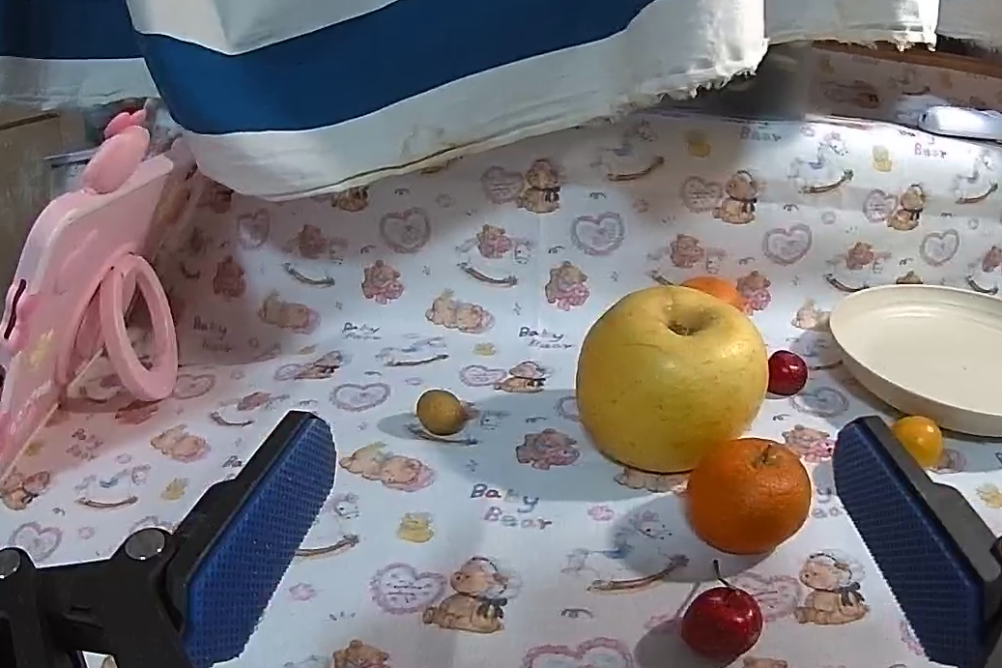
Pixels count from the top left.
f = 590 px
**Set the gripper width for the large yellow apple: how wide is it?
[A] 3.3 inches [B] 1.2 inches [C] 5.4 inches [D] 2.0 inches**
A

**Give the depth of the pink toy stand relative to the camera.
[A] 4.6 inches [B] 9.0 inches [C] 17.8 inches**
B

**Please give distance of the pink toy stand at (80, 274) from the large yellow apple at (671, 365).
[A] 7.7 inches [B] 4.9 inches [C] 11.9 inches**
C

